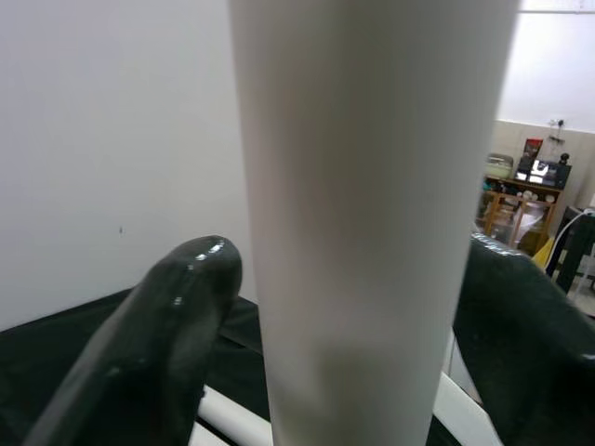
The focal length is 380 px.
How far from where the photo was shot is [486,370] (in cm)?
7.0

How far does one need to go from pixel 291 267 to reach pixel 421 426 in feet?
0.163

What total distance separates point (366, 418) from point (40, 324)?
585 mm

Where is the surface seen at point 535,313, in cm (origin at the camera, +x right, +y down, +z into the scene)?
(4.1, 1.6, 6.3)

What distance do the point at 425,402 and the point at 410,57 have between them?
2.63 inches

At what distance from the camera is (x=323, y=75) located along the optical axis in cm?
5.6

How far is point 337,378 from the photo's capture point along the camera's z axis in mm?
67

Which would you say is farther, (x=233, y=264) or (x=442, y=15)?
(x=233, y=264)

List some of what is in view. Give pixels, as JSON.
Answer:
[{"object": "leg", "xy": [373, 224]}]

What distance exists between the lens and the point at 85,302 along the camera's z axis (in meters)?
0.565

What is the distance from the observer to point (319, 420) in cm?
7.2

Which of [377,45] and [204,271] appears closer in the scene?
[377,45]

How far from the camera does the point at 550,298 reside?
6.4 centimetres

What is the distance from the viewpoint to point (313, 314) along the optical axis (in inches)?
2.48

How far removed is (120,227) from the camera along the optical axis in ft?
1.936

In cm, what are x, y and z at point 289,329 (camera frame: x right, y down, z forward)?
(-0.1, 2.0, 6.8)

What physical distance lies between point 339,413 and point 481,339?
3.1cm
